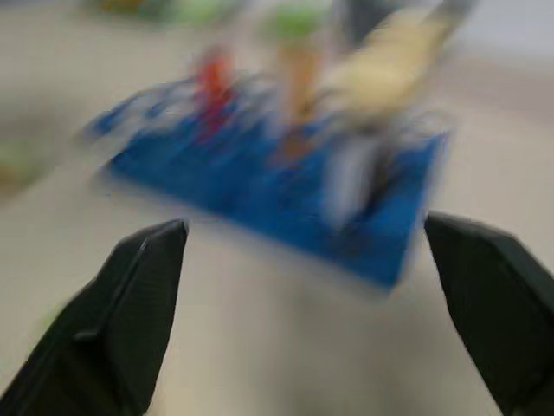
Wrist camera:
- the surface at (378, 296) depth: 8 inches
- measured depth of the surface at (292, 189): 9 inches
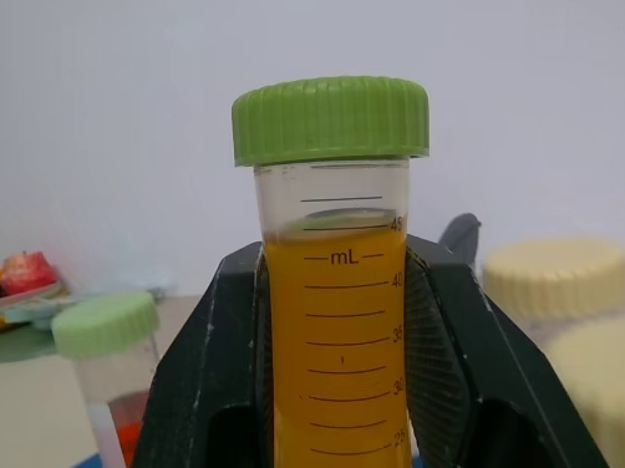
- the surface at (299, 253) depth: 3 inches
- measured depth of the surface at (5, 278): 27 inches
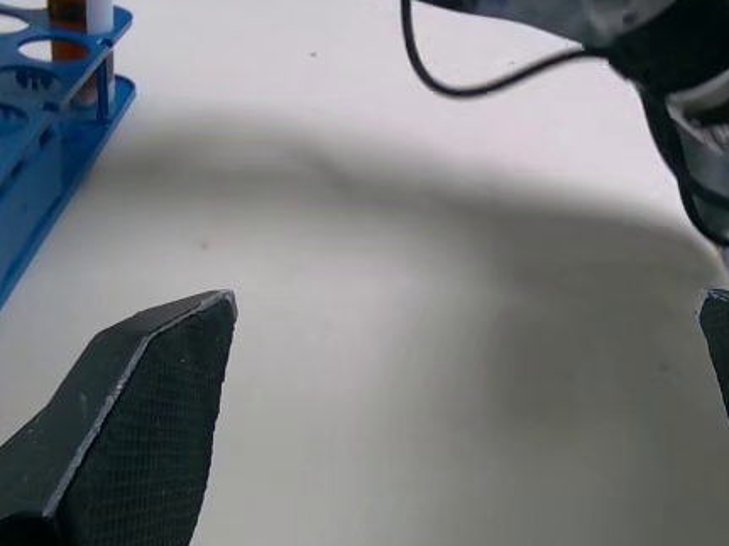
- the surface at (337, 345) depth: 9 inches
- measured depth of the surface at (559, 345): 10 inches
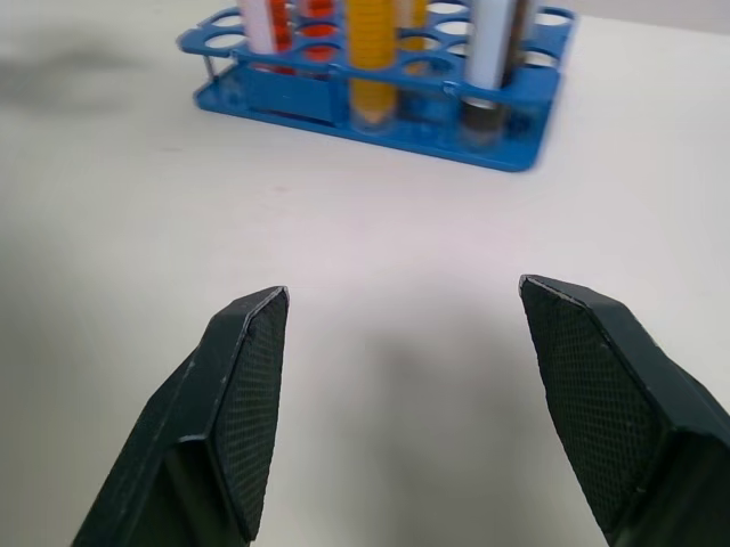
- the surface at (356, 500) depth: 5 inches
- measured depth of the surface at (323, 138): 12 inches
